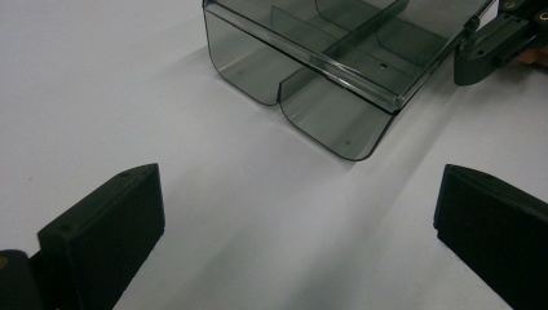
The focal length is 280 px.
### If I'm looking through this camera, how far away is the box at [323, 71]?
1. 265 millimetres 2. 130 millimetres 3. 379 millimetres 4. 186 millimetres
2

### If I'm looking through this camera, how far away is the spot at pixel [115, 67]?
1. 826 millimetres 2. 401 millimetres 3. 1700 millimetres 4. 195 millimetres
4

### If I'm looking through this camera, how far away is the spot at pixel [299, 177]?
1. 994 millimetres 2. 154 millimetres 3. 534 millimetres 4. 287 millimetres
2

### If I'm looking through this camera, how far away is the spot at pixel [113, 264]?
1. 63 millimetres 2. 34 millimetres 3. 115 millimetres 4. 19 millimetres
1

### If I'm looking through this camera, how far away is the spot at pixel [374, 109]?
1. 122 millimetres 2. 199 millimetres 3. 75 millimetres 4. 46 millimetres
1

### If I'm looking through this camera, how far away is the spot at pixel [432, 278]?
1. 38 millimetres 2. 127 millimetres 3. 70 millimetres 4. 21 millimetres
2

